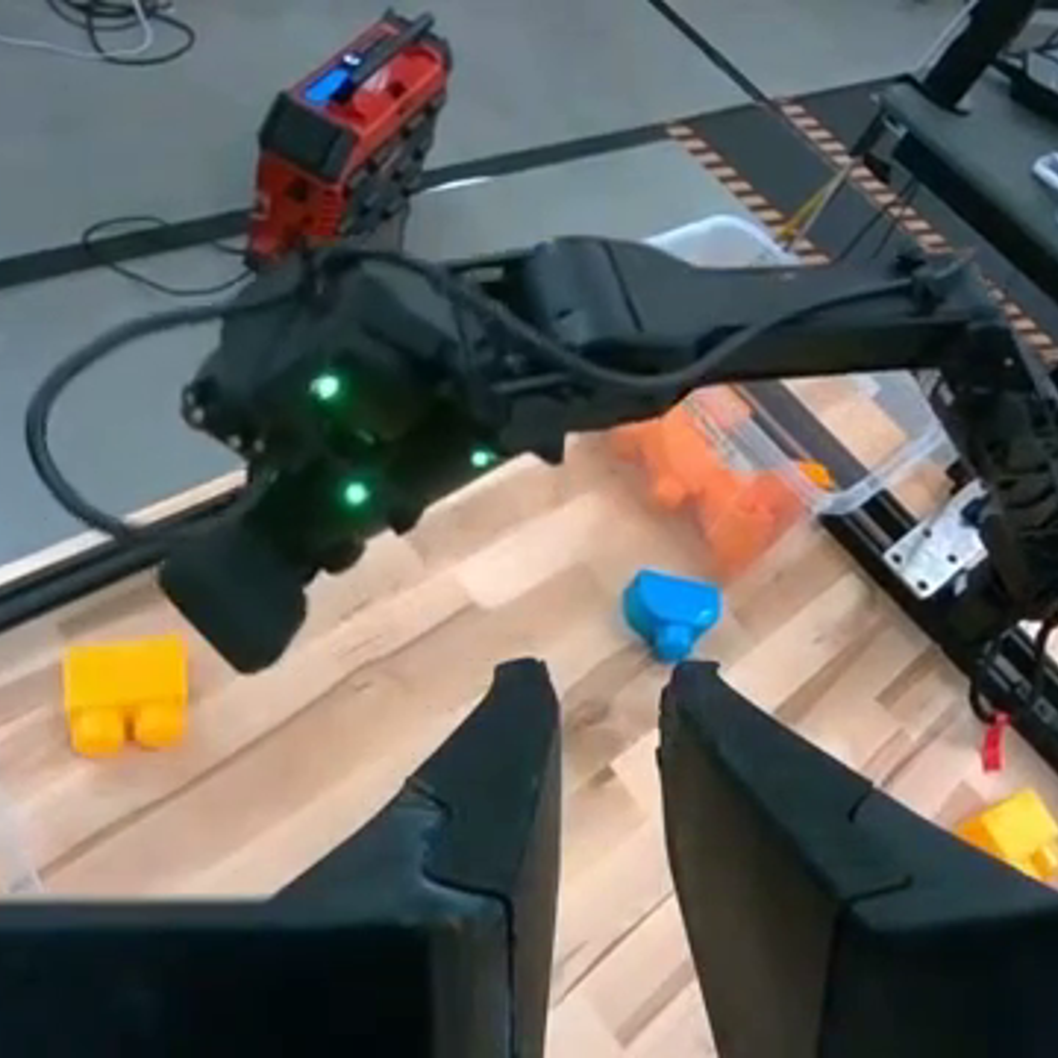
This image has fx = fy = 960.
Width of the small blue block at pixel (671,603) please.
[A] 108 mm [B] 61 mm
[B] 61 mm
